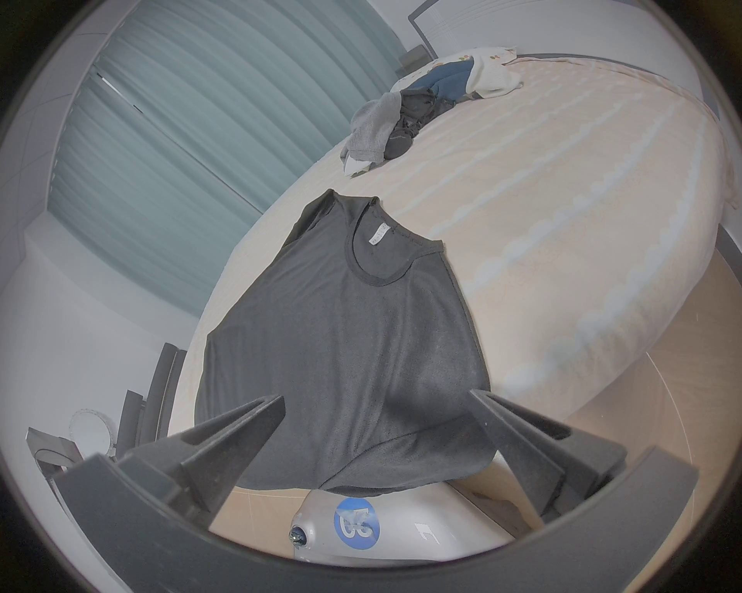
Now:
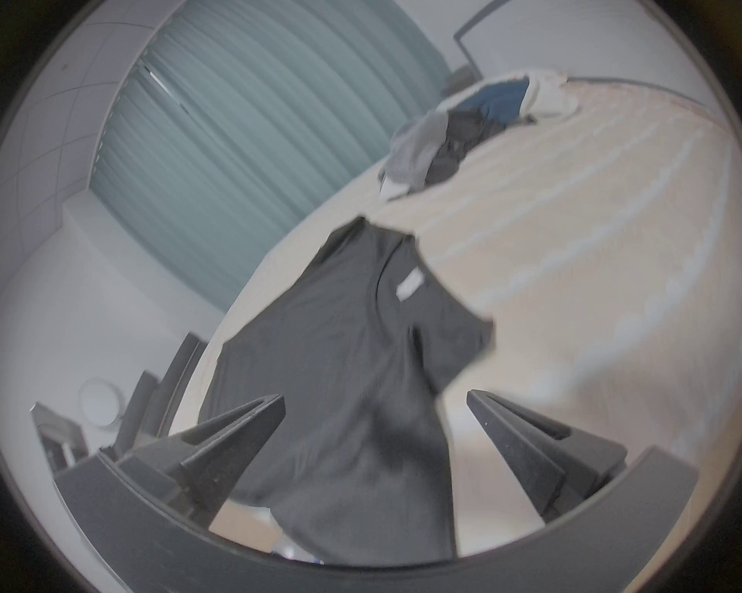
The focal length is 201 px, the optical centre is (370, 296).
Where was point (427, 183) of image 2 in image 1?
[385, 158]
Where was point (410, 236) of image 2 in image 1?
[376, 199]
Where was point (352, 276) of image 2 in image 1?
[329, 239]
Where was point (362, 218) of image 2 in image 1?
[331, 190]
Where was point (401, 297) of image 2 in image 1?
[374, 241]
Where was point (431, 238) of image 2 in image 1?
[392, 200]
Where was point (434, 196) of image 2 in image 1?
[392, 167]
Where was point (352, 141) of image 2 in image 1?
[311, 128]
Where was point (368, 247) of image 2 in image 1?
[340, 215]
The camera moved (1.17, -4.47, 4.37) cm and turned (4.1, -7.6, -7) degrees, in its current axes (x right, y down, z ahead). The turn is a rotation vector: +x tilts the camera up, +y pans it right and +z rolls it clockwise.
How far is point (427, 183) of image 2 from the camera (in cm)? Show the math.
In image 1: (385, 158)
Lens distortion: too large to triangulate
Estimated depth ≈ 32.9 cm
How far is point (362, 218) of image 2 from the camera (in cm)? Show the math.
In image 1: (331, 190)
Lens distortion: too large to triangulate
Estimated depth ≈ 34.6 cm
